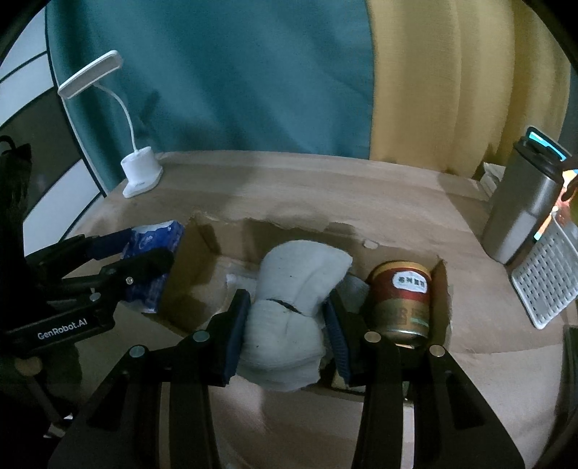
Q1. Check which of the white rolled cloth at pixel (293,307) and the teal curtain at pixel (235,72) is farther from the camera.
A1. teal curtain

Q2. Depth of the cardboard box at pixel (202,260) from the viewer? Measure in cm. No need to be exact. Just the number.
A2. 26

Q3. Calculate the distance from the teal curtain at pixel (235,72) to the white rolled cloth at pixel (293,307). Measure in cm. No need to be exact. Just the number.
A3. 42

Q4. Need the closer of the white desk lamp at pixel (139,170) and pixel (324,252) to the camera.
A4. pixel (324,252)

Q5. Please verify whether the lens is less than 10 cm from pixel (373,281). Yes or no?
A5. No.

